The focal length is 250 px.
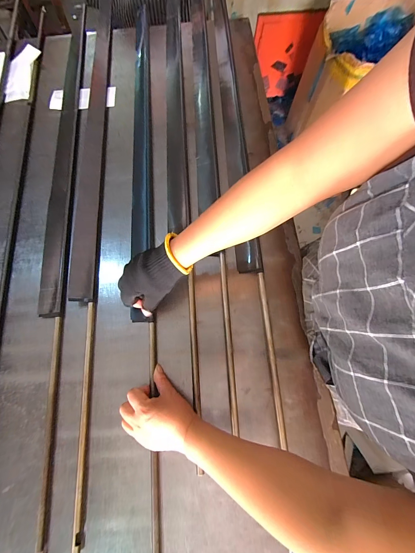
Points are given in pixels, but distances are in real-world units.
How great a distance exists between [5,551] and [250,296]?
1.804 ft

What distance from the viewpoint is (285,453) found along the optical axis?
0.951ft

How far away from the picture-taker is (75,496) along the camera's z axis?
355 mm

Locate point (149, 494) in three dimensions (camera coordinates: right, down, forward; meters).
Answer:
(-0.090, 0.334, 0.365)

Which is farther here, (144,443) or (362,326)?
(144,443)

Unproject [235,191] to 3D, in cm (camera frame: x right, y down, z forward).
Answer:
(3.4, -10.8, 32.9)

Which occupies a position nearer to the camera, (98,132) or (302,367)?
(302,367)

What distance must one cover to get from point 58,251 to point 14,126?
37.1 centimetres

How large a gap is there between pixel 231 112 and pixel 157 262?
469 mm

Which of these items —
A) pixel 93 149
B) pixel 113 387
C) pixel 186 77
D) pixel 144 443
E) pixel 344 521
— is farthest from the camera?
pixel 186 77

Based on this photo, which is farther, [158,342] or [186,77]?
[186,77]

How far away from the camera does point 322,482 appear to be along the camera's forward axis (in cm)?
24.5

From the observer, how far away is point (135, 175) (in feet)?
1.838

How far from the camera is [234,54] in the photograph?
0.681m

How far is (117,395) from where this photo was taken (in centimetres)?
40.8

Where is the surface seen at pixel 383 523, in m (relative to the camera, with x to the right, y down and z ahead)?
(0.137, 0.194, 0.200)

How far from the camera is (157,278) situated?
1.224 ft

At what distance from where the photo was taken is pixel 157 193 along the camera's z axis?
54.7cm

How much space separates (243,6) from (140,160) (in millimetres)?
1304

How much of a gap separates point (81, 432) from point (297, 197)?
0.467 meters

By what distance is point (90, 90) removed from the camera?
621mm

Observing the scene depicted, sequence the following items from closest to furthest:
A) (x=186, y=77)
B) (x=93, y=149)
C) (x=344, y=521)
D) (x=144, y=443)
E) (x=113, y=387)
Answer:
(x=344, y=521) → (x=144, y=443) → (x=113, y=387) → (x=93, y=149) → (x=186, y=77)

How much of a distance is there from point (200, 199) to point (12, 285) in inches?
16.40
